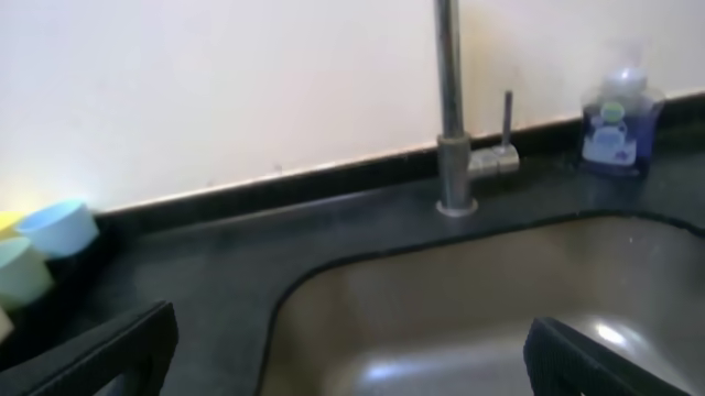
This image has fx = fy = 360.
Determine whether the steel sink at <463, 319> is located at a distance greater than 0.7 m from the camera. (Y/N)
N
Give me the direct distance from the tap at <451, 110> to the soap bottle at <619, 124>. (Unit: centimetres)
I'd say 18.6 cm.
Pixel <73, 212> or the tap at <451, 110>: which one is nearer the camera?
It looks like the tap at <451, 110> is nearer.
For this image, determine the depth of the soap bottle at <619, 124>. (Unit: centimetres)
38.0 cm or so.
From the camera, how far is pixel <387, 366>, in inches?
15.4 in.
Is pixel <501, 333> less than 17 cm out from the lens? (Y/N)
N
